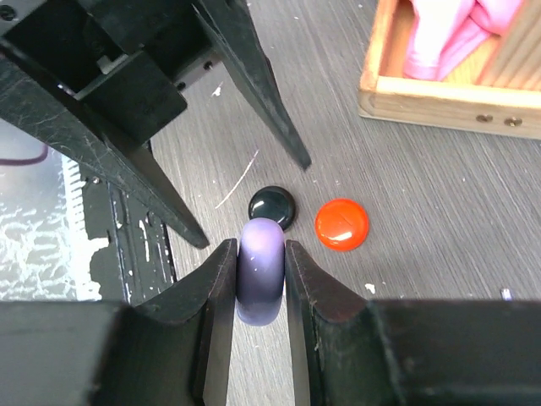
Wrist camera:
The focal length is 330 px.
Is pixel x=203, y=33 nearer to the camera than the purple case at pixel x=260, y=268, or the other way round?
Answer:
The purple case at pixel x=260, y=268 is nearer.
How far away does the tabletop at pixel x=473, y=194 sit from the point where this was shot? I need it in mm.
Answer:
I'd estimate 297 mm.
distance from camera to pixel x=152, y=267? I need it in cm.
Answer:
That's 36.9 cm.
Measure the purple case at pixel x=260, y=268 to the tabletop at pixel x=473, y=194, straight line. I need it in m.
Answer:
Best guess: 0.254 m.
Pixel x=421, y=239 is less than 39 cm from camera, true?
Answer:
yes
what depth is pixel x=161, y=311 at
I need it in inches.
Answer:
2.7 in, roughly.
